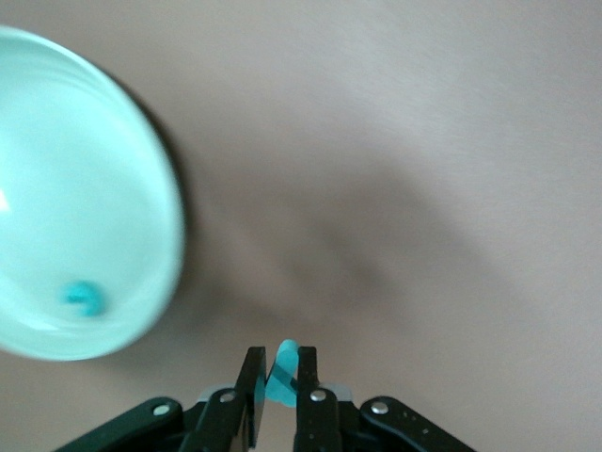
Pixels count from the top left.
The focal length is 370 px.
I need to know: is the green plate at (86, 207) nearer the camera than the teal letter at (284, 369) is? no
